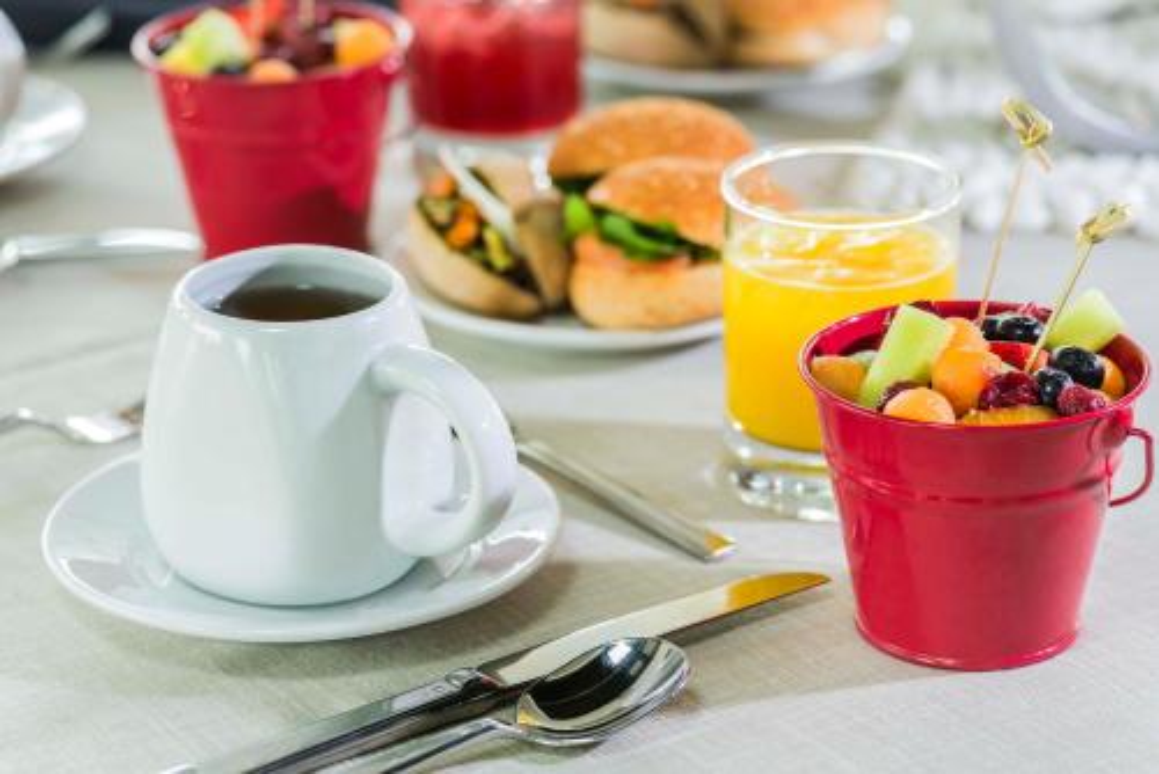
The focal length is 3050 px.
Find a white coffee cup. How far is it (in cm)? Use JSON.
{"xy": [314, 436], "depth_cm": 87.3}
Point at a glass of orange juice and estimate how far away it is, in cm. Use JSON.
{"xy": [814, 283], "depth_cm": 98.5}
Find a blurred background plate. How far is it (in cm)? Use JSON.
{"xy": [543, 327], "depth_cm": 110.2}
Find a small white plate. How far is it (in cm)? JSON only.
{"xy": [168, 603], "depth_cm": 88.9}
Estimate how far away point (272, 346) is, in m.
0.870
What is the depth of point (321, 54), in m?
1.201
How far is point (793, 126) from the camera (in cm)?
137.5
